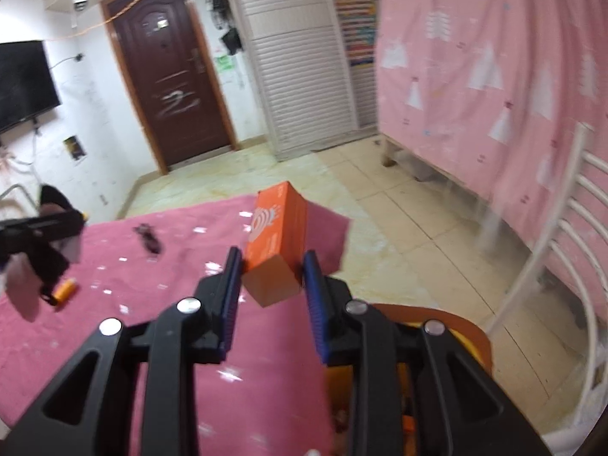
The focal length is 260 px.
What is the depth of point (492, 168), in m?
0.776
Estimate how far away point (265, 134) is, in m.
2.456
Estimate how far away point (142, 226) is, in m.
0.335
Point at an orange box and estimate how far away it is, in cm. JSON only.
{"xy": [272, 258], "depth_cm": 10.9}
